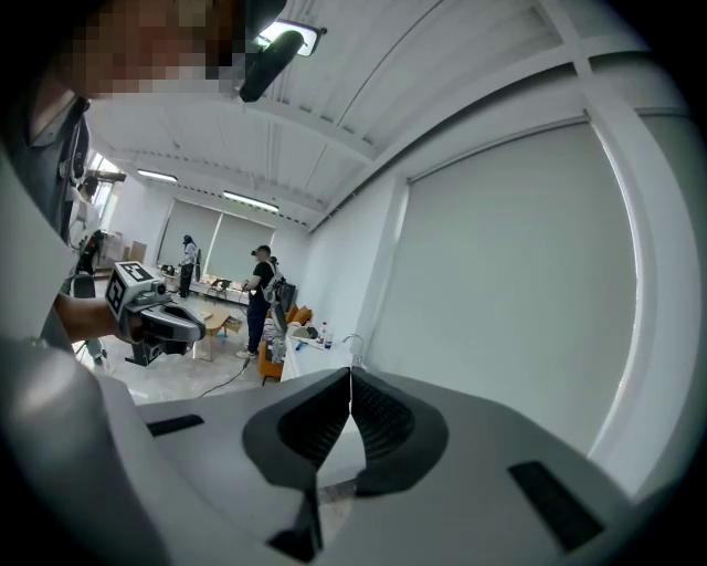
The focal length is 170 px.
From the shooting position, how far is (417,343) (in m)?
1.02

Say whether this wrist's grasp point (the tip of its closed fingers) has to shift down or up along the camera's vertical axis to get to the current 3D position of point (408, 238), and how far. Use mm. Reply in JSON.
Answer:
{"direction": "up", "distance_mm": 445}

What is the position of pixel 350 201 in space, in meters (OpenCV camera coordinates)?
(-0.056, -1.253, 2.344)

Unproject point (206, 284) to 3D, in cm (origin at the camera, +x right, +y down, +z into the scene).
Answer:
(-386.1, -2.0, 350.4)

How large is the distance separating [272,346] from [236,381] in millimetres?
604

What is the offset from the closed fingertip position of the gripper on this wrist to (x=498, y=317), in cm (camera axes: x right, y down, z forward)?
(67.5, 9.7, 51.9)

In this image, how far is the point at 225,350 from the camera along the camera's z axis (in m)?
1.90

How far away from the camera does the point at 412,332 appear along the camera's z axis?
42.06 inches

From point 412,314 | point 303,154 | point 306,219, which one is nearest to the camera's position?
point 412,314

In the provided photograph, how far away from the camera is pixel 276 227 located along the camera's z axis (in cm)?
412.2

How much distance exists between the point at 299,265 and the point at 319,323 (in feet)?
8.78

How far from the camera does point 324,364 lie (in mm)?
1064

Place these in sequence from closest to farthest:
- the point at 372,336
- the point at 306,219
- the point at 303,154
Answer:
1. the point at 372,336
2. the point at 303,154
3. the point at 306,219

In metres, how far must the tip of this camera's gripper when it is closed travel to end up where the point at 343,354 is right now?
1.33

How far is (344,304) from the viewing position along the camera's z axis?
65.42 inches

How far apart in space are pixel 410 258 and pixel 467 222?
0.49 m

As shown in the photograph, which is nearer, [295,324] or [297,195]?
[295,324]

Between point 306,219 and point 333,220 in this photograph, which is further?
point 306,219

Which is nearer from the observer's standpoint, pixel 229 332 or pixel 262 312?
pixel 262 312

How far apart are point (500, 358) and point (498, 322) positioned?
0.17 metres

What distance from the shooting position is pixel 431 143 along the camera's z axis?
0.99 m

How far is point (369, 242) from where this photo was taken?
4.990ft

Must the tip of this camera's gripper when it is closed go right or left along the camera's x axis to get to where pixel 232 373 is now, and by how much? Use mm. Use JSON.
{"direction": "left", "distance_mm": 1393}

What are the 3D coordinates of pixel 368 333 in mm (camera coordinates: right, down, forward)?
(122, 420, 1427)

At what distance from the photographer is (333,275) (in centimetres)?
216.6

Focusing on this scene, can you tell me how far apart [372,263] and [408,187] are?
84.7 centimetres

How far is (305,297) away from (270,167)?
2.43 meters
